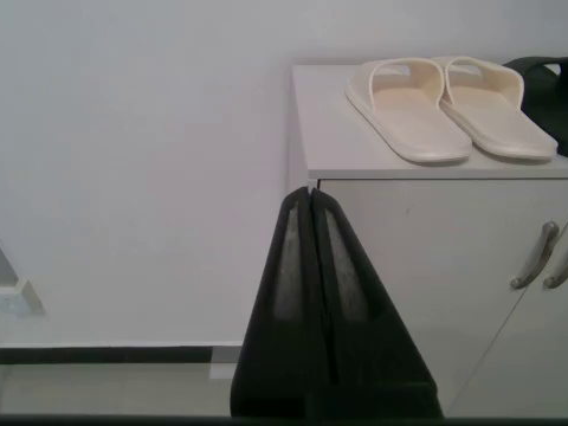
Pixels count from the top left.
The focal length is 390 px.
the surface at 534,18 compared to the surface at 469,179, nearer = the surface at 469,179
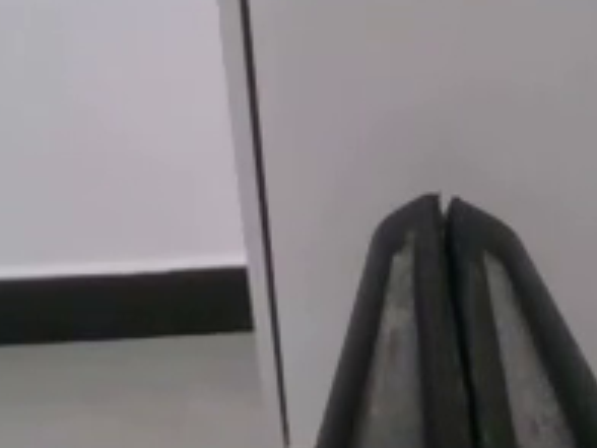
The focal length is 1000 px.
the surface at 193,175 compared to the surface at 491,86, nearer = the surface at 491,86
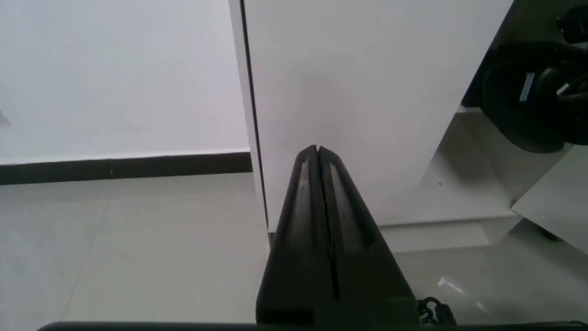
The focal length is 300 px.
the surface at 77,27 compared to the surface at 82,102, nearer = the surface at 77,27
